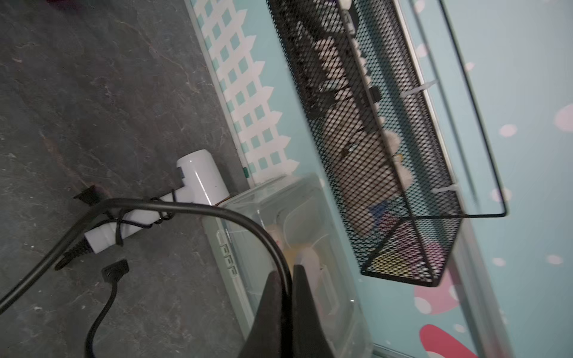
### So how far away from us is the point at (265, 223) in this picture in cm? A rough figure will do.
31cm

### Is the point at (91, 258) less than 20cm out from the lens? Answer yes or no.
No

### Can you tell if the point at (173, 309) is more than 20cm away from the camera? Answer yes or no.
Yes

### Need depth of the point at (62, 302) from the camera. Measure in cm. A rough figure will do.
29cm

### What distance separates the point at (352, 140) from the camera in cm? A rough figure will do.
21cm

